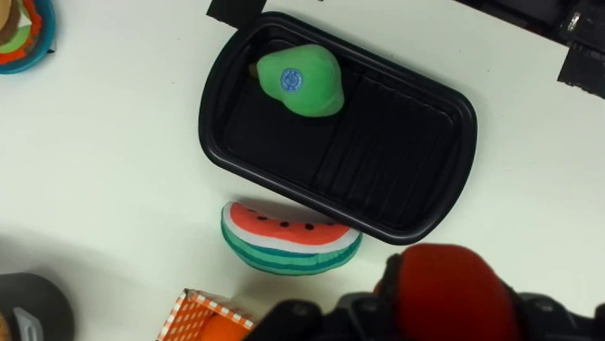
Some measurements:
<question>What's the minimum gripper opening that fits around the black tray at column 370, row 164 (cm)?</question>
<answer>Around 15.2 centimeters.</answer>
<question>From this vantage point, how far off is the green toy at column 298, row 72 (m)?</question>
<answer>Around 0.389 meters.</answer>
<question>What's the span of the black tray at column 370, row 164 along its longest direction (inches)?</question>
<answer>Around 10.1 inches.</answer>
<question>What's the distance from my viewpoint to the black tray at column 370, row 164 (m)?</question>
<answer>Around 0.445 meters.</answer>
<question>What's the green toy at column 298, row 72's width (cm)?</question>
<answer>Around 7.2 centimeters.</answer>
